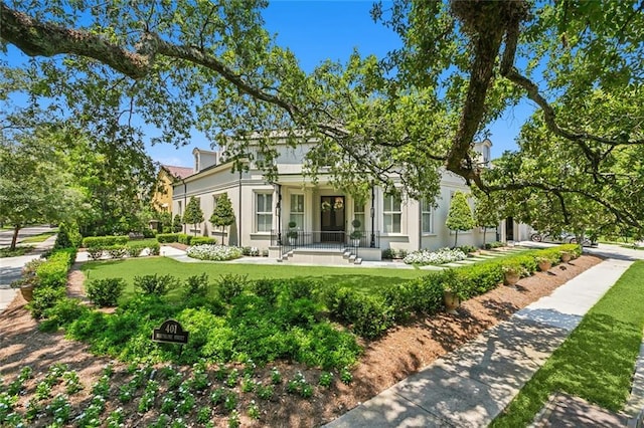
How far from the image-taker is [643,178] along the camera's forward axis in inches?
176

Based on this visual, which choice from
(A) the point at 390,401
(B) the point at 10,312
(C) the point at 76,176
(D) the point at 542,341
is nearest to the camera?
(A) the point at 390,401

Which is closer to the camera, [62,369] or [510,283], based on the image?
[62,369]

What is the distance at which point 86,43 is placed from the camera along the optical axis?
3.32 m

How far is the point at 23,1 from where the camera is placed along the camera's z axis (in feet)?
13.8

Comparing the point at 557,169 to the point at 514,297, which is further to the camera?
the point at 514,297

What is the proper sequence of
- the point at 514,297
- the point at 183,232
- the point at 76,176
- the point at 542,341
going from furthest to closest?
1. the point at 183,232
2. the point at 76,176
3. the point at 514,297
4. the point at 542,341

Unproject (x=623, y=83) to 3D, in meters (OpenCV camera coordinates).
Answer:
(3.74, -1.62, 3.62)

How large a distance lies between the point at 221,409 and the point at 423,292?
4.39m

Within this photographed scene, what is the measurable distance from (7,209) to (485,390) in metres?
15.2

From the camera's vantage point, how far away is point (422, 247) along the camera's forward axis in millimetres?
14930

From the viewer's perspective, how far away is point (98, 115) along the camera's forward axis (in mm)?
5906

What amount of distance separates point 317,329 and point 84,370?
10.6 ft

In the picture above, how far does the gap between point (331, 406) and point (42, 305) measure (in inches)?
241

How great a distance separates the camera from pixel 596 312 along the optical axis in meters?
6.96

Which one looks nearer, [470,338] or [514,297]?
[470,338]

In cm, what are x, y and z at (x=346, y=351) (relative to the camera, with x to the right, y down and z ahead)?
(36, 200, 425)

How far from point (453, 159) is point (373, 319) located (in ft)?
9.57

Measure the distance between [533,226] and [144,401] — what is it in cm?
866

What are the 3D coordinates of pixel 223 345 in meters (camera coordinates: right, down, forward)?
(-1.42, 1.90, 4.23)

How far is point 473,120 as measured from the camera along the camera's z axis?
3.50 m

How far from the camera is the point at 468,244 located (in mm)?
18484

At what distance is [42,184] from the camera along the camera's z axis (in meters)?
11.1
